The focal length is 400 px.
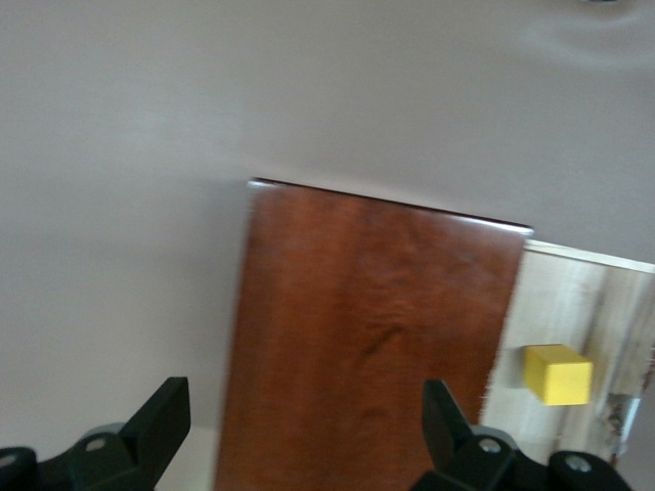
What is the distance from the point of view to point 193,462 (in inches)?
25.32

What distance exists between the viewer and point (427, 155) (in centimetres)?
56.2

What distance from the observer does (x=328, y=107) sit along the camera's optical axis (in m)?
0.56

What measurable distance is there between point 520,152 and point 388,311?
341mm

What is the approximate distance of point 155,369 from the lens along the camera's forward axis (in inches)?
24.51

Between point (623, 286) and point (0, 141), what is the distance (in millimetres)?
857

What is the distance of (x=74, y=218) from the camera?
1.950 feet

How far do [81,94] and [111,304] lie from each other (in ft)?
1.03

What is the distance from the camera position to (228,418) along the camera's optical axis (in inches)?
15.69

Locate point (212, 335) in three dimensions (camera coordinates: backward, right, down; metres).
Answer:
(-0.611, -0.183, 0.131)

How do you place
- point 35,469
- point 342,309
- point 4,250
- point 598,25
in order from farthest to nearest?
1. point 4,250
2. point 598,25
3. point 342,309
4. point 35,469

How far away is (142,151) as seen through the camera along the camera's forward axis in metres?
0.58

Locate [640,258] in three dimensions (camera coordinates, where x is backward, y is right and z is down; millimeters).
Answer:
(-570, 448, 12)

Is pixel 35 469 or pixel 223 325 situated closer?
pixel 35 469

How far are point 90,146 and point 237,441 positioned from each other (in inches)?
18.41

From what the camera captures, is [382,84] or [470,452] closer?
[470,452]

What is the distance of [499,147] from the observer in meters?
0.56

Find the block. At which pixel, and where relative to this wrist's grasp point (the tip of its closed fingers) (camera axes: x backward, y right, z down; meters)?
(558, 373), offset (-0.273, 0.263, 0.076)
